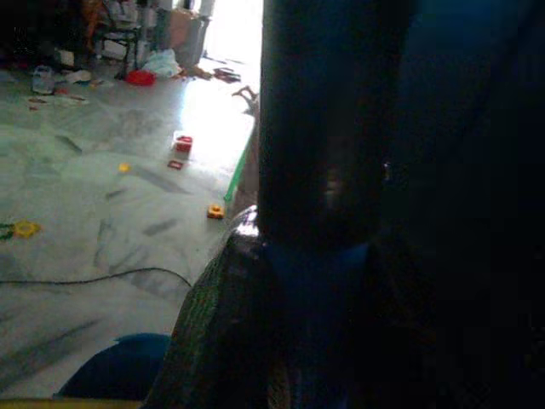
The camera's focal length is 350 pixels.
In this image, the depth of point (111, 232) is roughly 1253 millimetres.
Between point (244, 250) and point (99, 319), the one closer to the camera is point (244, 250).
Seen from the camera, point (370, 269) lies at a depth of 68 millimetres.
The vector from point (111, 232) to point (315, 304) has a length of 1328 millimetres.
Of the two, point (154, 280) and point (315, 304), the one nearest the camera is point (315, 304).
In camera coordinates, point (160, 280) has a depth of 1127 millimetres.
